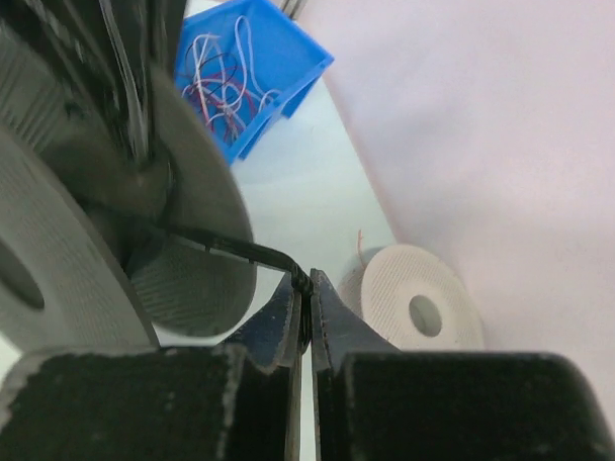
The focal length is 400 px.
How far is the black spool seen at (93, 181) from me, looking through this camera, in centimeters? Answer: around 18.3cm
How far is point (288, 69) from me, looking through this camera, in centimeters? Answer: around 61.3cm
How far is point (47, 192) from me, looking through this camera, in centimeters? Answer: around 12.7cm
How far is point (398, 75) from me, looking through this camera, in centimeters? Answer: around 61.9cm
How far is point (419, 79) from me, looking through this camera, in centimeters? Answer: around 58.9cm
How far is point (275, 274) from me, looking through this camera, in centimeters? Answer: around 49.7cm
